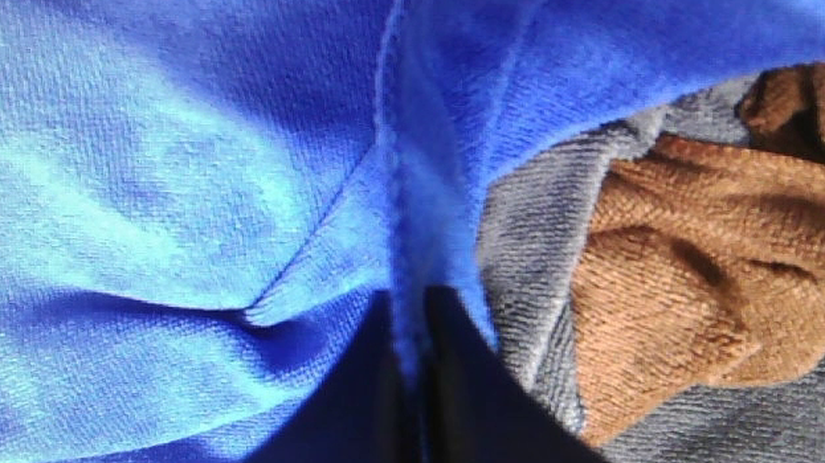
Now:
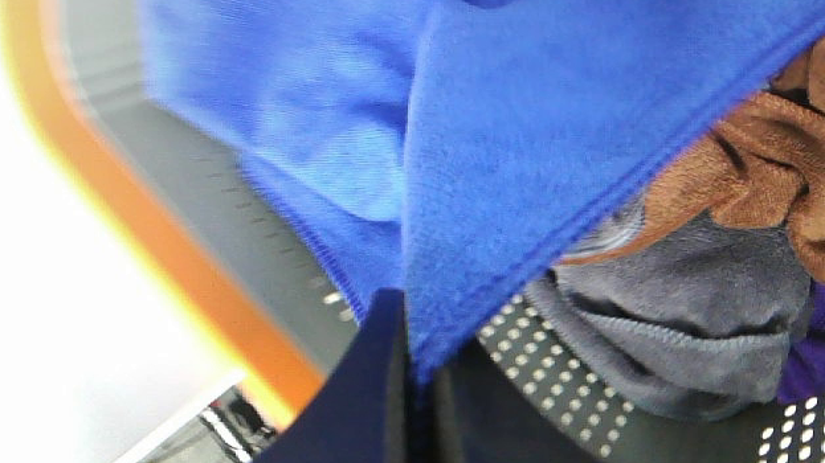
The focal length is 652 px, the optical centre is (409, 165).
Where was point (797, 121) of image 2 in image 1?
[817, 192]
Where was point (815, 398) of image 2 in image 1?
out of view
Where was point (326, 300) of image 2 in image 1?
out of view
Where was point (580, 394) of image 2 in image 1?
out of view
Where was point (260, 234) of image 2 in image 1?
out of view
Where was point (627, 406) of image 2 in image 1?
out of view
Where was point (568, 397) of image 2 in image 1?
out of view
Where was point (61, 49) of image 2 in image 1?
out of view
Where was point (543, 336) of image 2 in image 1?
out of view
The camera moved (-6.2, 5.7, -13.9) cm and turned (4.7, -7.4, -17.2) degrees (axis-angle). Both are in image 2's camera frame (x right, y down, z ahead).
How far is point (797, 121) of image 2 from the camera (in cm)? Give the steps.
In image 1: (817, 192)
Lens distortion: small
Without the rotation = (817, 192) rotated by (-4.7, 7.4, 17.2) degrees = (913, 397)
Shift in y = 397 - 121 = 276 px
Pixels from centre = 397 - 165 = 232 px
Depth = (focal length * move down - pixels from centre * move ahead) / shift = (652 * 5.7 - 232 * (-13.9)) / 276 = (3716.4 - (-3224.8)) / 276 = 6941.2 / 276 = 25.1 cm
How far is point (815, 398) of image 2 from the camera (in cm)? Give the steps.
In image 1: out of view, so can't triangulate
Depth: about 28.8 cm
